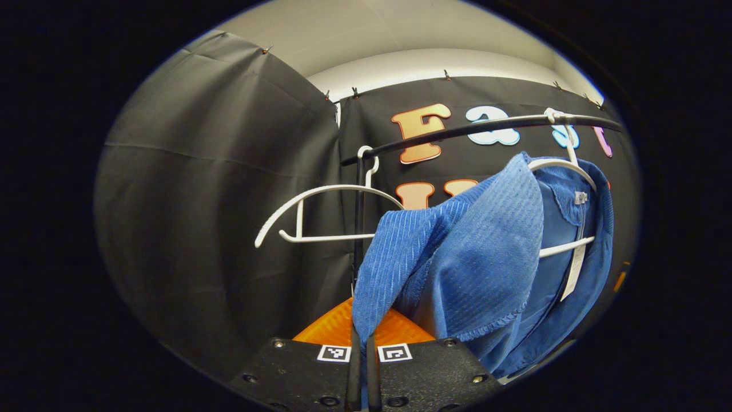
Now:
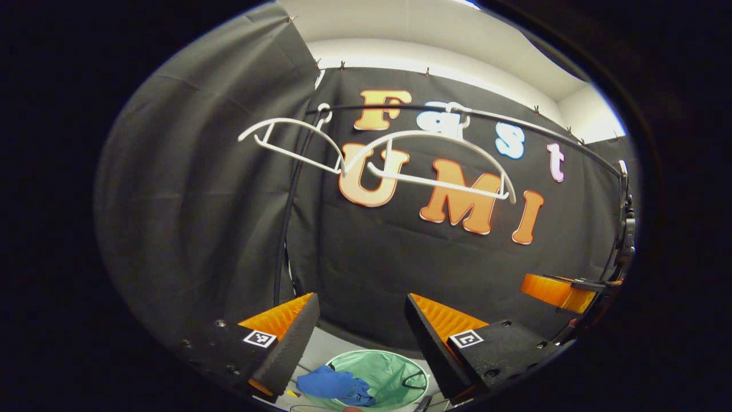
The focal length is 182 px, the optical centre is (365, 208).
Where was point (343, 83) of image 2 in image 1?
[366, 112]
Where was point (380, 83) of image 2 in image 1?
[405, 101]
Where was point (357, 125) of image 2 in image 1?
[403, 159]
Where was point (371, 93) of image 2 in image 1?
[403, 116]
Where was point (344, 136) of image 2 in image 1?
[393, 176]
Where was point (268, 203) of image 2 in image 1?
[329, 269]
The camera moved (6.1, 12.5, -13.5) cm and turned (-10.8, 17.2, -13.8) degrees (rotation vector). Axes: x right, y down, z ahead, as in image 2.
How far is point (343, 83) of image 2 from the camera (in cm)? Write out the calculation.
Match in image 1: (366, 112)
Lens distortion: too large to triangulate
Depth by eye ≈ 87.2 cm
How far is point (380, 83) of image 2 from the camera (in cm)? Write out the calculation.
Match in image 1: (405, 101)
Lens distortion: too large to triangulate
Depth by eye ≈ 82.0 cm
